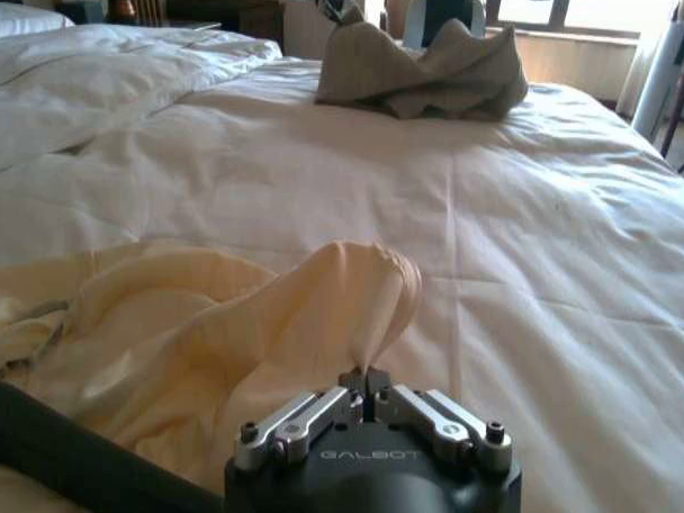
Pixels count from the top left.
> Is the spot at pixel x=243, y=241 in front of the spot at pixel x=323, y=430, as seen from the camera?
a. No
b. Yes
a
> Distance of the spot at pixel x=297, y=32 from the lens?
a. 34.1 centimetres
b. 293.5 centimetres
c. 69.9 centimetres
d. 143.2 centimetres
b
> Figure out whether the spot at pixel x=627, y=424 or the spot at pixel x=638, y=198 is nearer the camera.
a. the spot at pixel x=638, y=198
b. the spot at pixel x=627, y=424
b
> Give the 3D distance separating the spot at pixel x=638, y=198 and the spot at pixel x=627, y=424.
a. 17.4 centimetres
b. 11.6 centimetres
c. 26.2 centimetres
d. 39.4 centimetres
d
> Distance of the spot at pixel x=599, y=30 from the lens?
a. 563.5 centimetres
b. 350.0 centimetres
c. 907.2 centimetres
b
> Estimate the camera's range to the spot at pixel x=588, y=125.
a. 846.5 centimetres
b. 386.6 centimetres
c. 176.6 centimetres
d. 80.6 centimetres
d
> I need the actual distance from the spot at pixel x=243, y=241 to the spot at pixel x=588, y=125, not the on-screen one.
a. 79.0 centimetres
b. 27.8 centimetres
c. 46.9 centimetres
d. 133.2 centimetres
a
